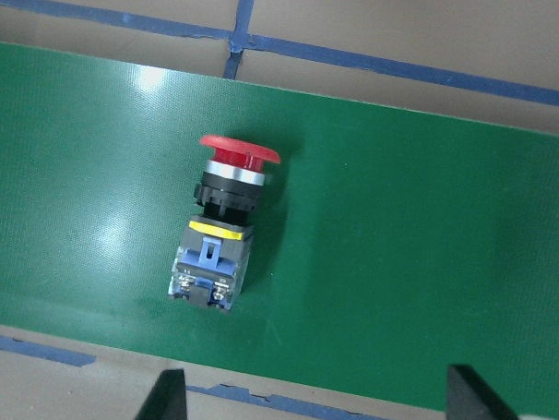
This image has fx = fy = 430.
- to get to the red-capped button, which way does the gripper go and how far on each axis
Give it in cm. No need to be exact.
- left: 3 cm, then up: 9 cm, then forward: 5 cm
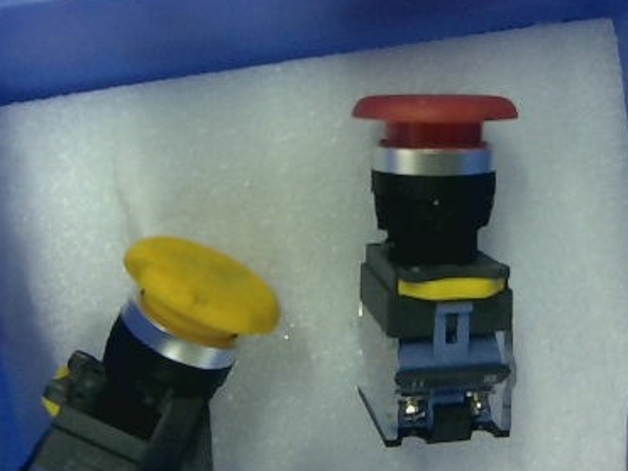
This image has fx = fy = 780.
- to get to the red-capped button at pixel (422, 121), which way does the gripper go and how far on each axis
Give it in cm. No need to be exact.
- right: 0 cm, then up: 6 cm, then forward: 2 cm
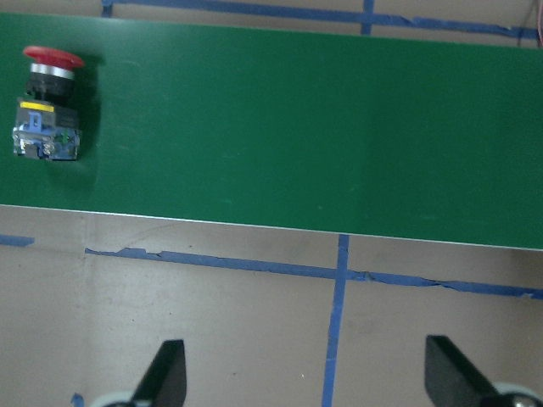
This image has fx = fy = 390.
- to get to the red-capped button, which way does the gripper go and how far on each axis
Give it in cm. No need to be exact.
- left: 18 cm, then up: 15 cm, then forward: 14 cm
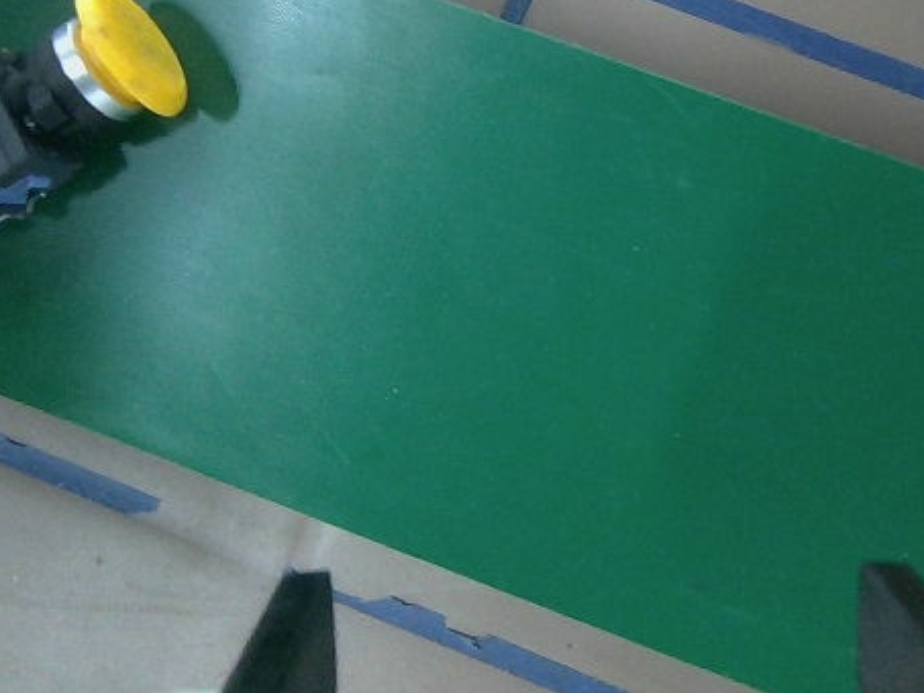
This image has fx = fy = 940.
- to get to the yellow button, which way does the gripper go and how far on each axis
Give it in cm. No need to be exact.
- left: 12 cm, then up: 10 cm, then forward: 10 cm
